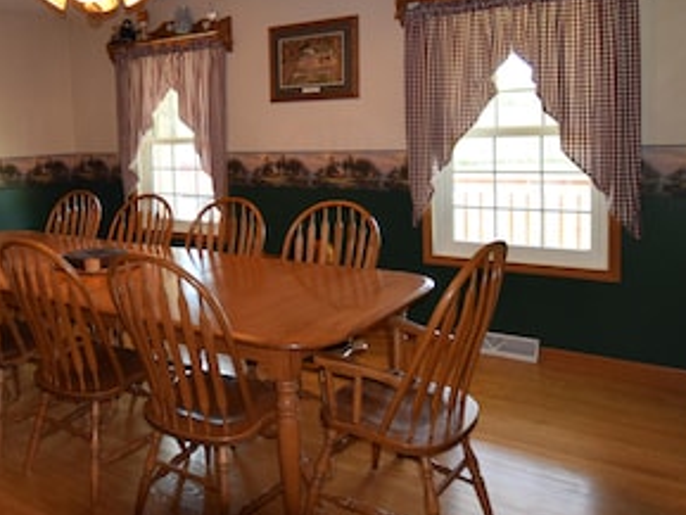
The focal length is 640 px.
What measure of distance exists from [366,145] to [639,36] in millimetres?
1455

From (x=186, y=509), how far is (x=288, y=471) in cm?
56

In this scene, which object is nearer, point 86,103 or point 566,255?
point 566,255

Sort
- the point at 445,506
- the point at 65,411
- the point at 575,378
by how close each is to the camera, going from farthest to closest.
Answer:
the point at 575,378 > the point at 65,411 > the point at 445,506

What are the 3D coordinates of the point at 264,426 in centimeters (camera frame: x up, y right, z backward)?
(-50, -26, -198)

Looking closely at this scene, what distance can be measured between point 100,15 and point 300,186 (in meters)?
2.08

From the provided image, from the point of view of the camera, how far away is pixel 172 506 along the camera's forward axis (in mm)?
2243

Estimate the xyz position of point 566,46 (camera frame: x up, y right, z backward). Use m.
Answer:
(1.06, 1.04, -3.39)

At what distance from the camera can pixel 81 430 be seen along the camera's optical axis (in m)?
2.49

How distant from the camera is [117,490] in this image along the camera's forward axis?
7.57ft

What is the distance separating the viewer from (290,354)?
1808 mm

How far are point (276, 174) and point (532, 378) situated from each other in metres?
1.93

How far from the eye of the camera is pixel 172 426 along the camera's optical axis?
76.2 inches

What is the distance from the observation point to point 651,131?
11.2 feet

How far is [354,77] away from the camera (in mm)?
3943

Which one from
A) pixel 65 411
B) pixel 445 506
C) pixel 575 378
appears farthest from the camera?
pixel 575 378

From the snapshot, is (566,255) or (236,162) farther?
(236,162)

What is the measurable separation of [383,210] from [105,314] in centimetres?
228

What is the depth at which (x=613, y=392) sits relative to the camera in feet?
11.4

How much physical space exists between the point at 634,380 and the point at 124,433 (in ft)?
8.10

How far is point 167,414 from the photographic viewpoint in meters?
1.95

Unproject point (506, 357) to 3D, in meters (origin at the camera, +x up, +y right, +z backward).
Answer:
(-0.50, 0.80, -3.79)

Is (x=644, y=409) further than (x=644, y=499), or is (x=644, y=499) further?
(x=644, y=409)
